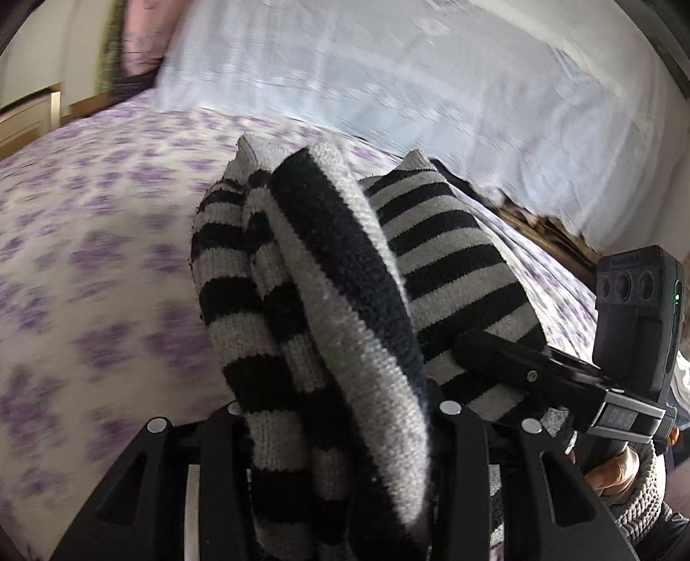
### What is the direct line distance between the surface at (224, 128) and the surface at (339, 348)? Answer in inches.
26 inches

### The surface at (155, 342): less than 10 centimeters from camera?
no

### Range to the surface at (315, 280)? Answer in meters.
0.08 meters

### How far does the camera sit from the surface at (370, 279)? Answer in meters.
0.08 meters

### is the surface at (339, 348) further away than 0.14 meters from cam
no

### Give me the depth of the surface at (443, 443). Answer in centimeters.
7 centimeters

